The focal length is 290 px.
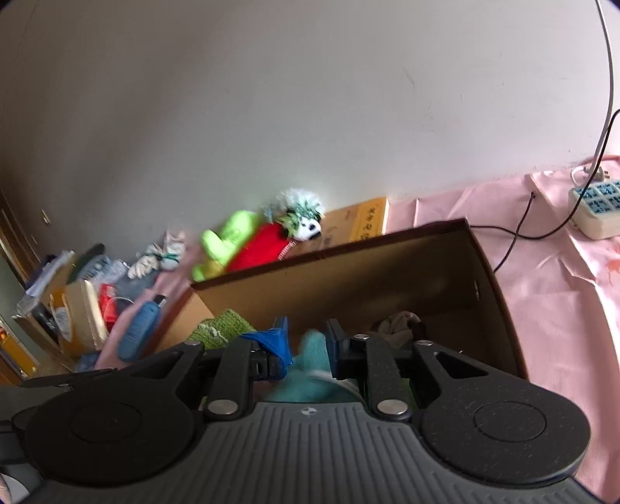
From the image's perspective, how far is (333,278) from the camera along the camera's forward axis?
291 mm

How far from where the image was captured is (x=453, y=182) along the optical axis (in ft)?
1.584

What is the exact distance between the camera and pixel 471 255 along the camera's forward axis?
0.221 metres

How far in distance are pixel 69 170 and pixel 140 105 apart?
550 millimetres

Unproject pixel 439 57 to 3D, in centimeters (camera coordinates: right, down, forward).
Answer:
(21.3, -32.5, 36.2)

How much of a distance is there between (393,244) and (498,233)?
0.206 m

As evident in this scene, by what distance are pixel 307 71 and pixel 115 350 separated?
704 millimetres

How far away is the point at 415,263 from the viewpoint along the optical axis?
0.260 meters

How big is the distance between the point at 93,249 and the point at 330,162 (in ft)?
2.695

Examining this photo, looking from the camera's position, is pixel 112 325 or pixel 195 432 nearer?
pixel 195 432

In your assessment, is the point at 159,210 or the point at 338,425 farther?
the point at 159,210

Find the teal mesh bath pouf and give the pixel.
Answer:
[310,371]

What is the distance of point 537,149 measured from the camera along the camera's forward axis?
15.18 inches

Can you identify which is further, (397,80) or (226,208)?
(226,208)

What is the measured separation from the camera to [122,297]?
673mm

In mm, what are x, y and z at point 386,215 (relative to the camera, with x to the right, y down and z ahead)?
(137, -68, 504)

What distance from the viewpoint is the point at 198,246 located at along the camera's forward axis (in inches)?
30.65

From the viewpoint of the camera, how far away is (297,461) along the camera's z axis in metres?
0.043
